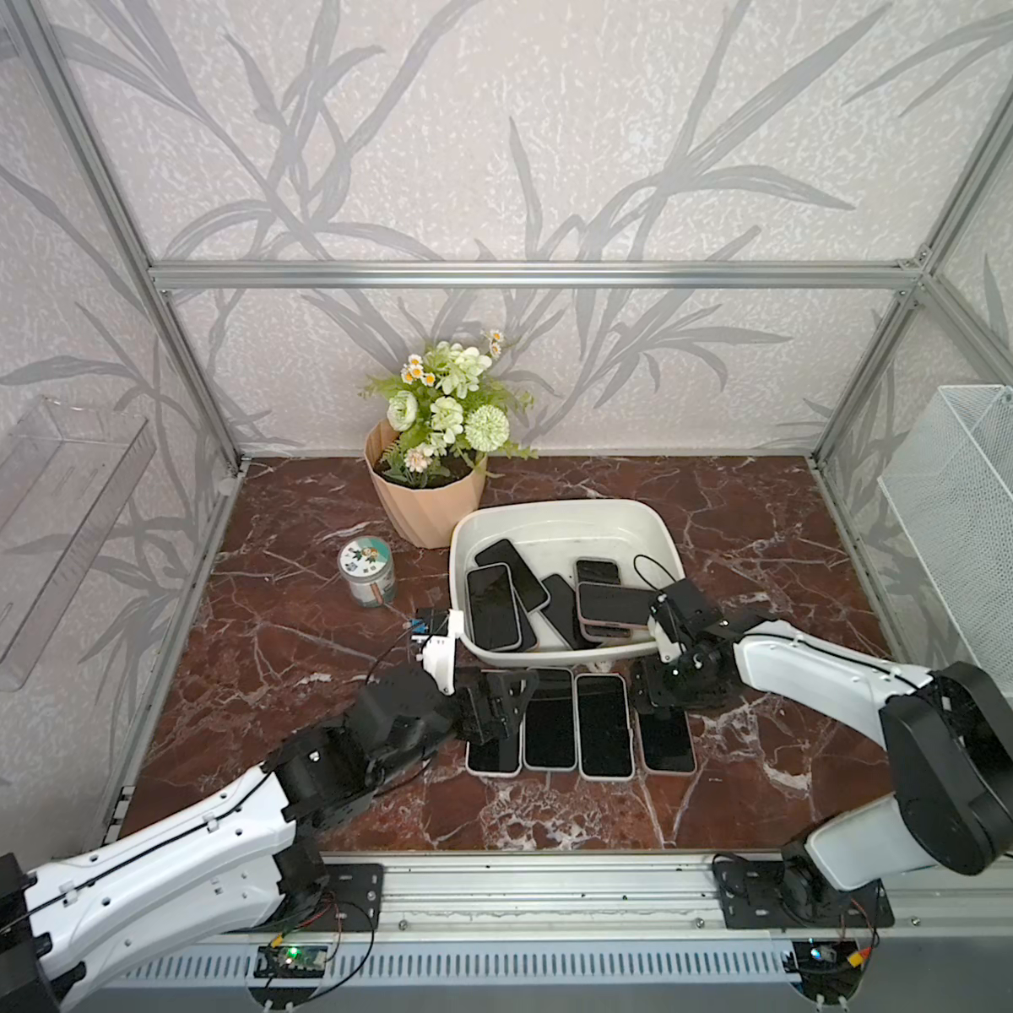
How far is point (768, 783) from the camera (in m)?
0.84
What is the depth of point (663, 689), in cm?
81.5
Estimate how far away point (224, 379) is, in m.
1.12
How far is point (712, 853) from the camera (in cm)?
77.3
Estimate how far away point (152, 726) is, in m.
0.90
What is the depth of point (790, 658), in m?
0.58
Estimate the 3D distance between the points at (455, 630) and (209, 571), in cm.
59.8
